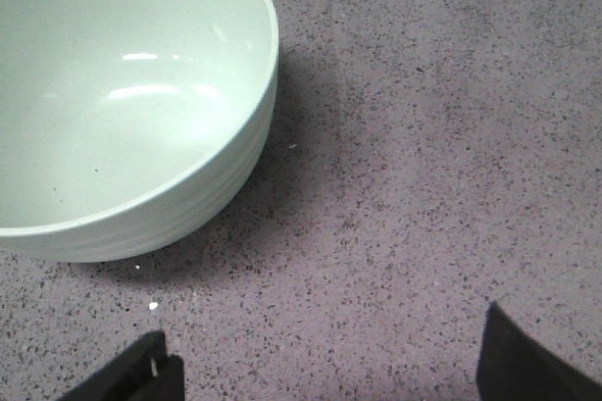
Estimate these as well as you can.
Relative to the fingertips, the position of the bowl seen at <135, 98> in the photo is higher.
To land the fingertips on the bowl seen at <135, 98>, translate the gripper 125 millimeters left, 33 millimeters up and 245 millimeters forward.
